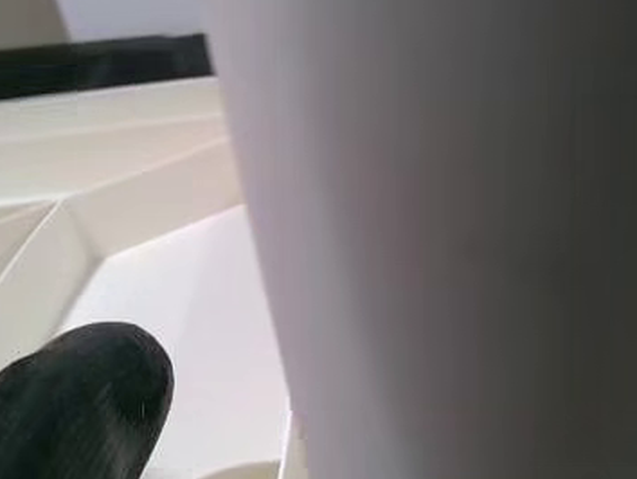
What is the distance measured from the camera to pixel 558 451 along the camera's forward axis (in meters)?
0.06

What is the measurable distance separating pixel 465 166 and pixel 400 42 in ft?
0.03

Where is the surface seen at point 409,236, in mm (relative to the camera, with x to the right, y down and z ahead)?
(7, 0, 59)

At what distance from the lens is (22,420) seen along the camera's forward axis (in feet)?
0.21

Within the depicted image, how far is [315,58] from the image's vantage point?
6.0cm

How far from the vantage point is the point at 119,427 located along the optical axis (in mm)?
75

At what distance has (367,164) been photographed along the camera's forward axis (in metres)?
0.06

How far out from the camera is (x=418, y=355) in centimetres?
6.1

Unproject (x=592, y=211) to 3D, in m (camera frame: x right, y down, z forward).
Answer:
(0.019, -0.002, 0.051)

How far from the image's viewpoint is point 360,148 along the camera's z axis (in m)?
0.06

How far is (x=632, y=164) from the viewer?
0.163 feet

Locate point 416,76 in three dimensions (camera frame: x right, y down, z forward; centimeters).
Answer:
(0.7, -1.2, 5.4)

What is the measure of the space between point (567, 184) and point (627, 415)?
0.73 inches

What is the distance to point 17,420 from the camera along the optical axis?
2.58 inches

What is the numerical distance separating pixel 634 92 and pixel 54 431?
0.183ft
